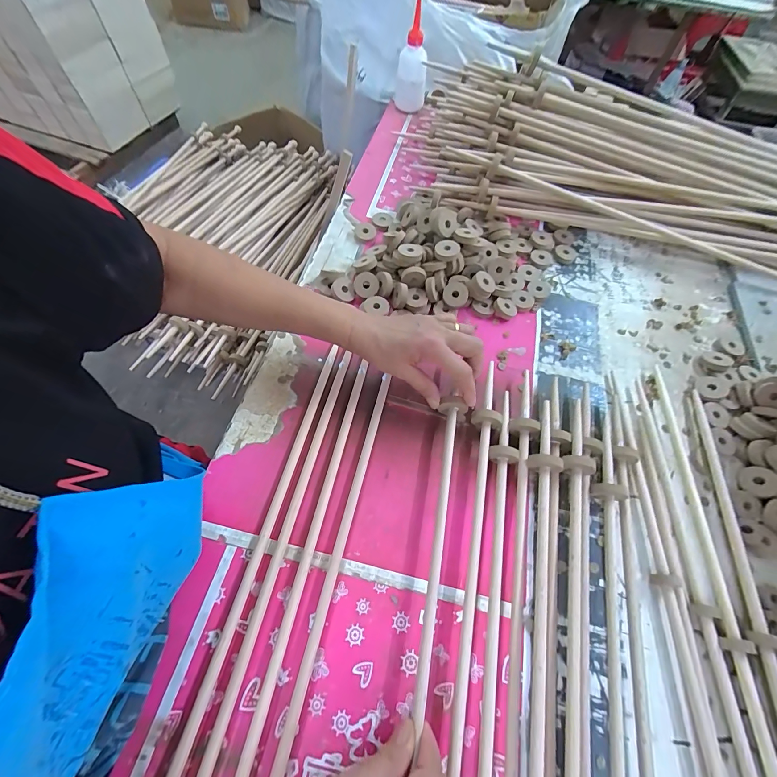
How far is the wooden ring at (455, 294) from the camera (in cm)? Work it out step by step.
Endpoints: (453, 280), (453, 309)
True span ≈ 4.1 cm
Span in the image = 309 - 280 = 29 px
Focal length ≈ 340 px
Distance from the camera = focal length * true span / span in the image = 340 * 4.1 / 29 = 48.1 cm
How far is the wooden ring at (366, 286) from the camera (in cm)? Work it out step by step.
Endpoints: (365, 271), (365, 299)
True span ≈ 4.0 cm
Span in the image = 299 - 271 = 28 px
Distance from the camera = focal length * true span / span in the image = 340 * 4.0 / 28 = 48.6 cm
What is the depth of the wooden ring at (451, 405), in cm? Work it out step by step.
Endpoints: (438, 406), (468, 408)
True span ≈ 3.6 cm
Span in the image = sqrt((468 - 438)^2 + (408 - 406)^2) = 30 px
Distance from the camera = focal length * true span / span in the image = 340 * 3.6 / 30 = 40.8 cm
